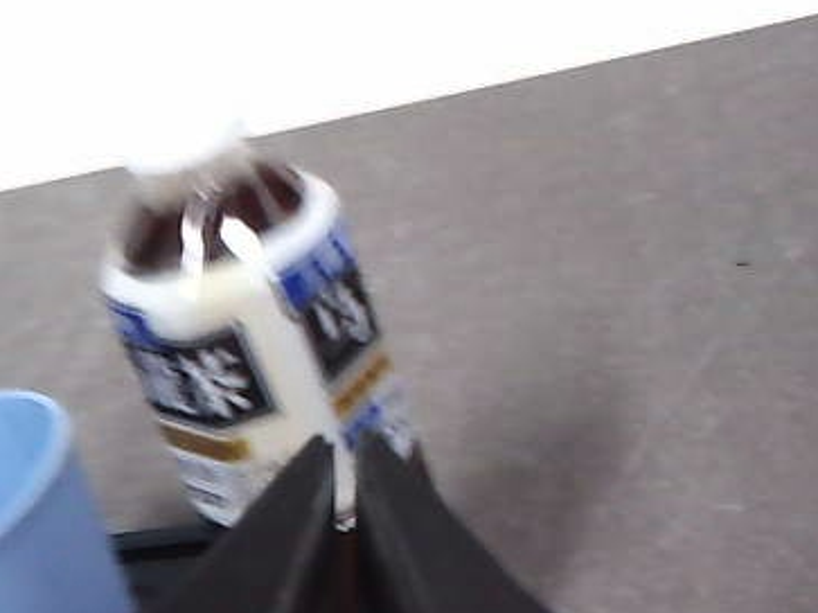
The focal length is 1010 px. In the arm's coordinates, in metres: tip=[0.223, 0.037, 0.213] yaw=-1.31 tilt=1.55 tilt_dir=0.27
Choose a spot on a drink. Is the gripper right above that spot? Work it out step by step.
Drink: pixel (244, 339)
Going straight down, the gripper lands: below the image
Offset right in the image ≈ -0.032 m
Offset up in the image ≈ 0.097 m
Image right, in the arm's axes = (cos(yaw), sin(yaw)) = (cos(-1.31), sin(-1.31)) = (0.258, -0.966)
Image up, in the arm's axes = (-sin(yaw), cos(yaw)) = (0.966, 0.258)
Move = offset right × image right + offset up × image up = -0.032 × (0.258, -0.966) + 0.097 × (0.966, 0.258) = (0.085, 0.056) m
Target = tip + move = (0.223, 0.037) + (0.085, 0.056) = (0.308, 0.093) m
Length of the move = √(0.085² + 0.056²) = 0.102 m
Lined up (within 0.02 m)? 0.102 ≥ 0.02, so no
